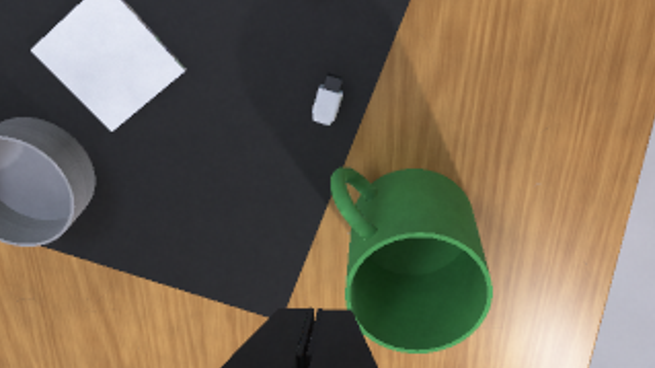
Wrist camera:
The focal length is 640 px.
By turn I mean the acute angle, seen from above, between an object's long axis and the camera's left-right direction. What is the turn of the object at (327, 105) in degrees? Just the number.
75

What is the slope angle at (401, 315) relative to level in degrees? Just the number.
90

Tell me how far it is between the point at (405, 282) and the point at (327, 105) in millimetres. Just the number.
145

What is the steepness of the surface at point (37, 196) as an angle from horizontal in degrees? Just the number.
0

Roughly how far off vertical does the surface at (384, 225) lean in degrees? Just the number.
1

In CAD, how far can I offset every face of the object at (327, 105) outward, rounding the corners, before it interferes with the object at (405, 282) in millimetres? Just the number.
31

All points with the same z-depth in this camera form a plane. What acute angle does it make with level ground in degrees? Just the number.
26

